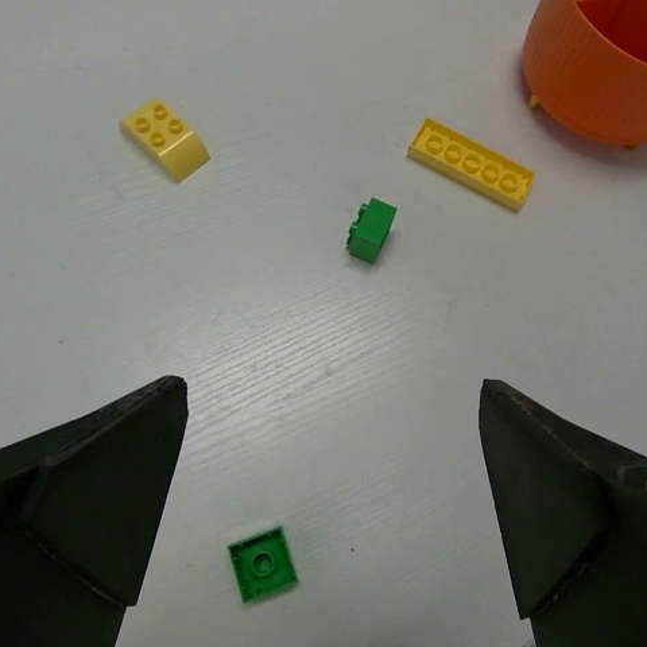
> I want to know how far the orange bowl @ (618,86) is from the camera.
36.0 centimeters
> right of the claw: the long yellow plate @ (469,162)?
yes
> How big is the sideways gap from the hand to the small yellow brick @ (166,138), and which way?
12.5 centimeters to the left
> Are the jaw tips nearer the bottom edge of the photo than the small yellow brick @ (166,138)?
yes
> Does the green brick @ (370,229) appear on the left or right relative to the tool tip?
right
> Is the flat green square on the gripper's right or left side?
left
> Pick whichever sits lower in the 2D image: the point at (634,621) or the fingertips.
the point at (634,621)
